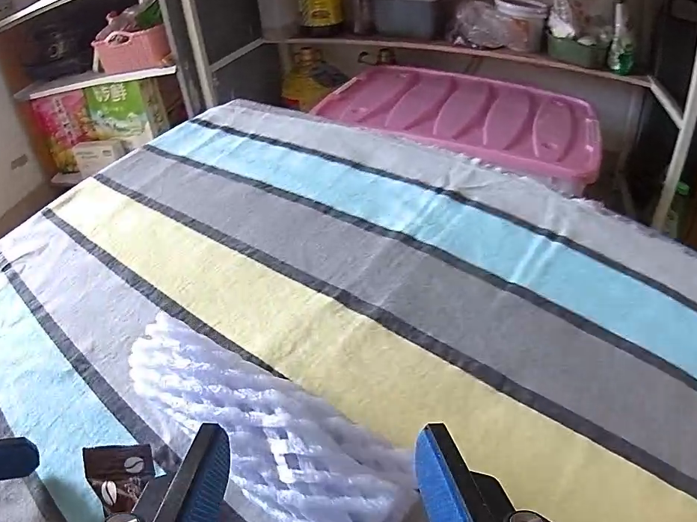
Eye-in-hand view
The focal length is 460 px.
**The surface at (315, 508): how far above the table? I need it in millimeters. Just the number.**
28

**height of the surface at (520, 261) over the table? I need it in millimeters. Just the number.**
0

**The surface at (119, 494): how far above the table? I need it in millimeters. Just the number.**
19

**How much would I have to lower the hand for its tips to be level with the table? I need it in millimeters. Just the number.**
26

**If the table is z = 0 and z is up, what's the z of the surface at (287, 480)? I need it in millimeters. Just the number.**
28

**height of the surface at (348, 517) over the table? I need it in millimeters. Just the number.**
29

